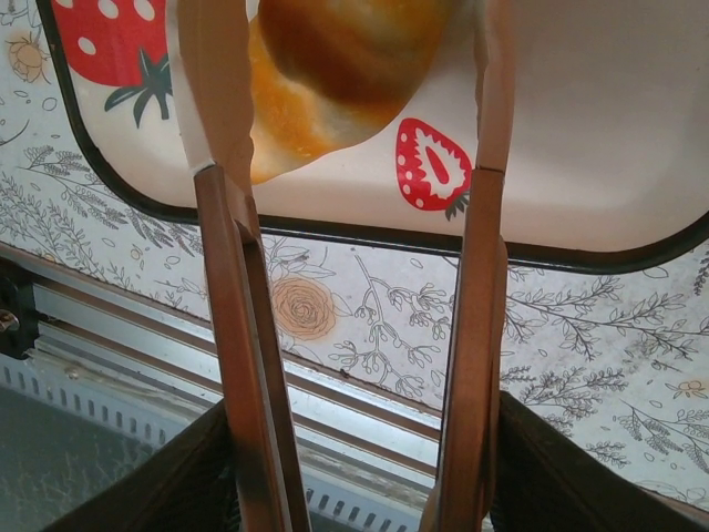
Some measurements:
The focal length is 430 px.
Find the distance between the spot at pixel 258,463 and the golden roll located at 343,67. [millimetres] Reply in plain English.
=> Between the spot at pixel 258,463 and the golden roll located at 343,67, the distance is 115 mm.
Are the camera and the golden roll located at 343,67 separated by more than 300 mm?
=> No
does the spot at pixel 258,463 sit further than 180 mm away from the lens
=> No
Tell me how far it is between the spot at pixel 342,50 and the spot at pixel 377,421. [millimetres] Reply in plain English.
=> distance from the spot at pixel 342,50 to the spot at pixel 377,421 is roughly 196 mm
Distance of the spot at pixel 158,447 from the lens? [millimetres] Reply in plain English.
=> Measured from the camera, the spot at pixel 158,447 is 307 mm away.
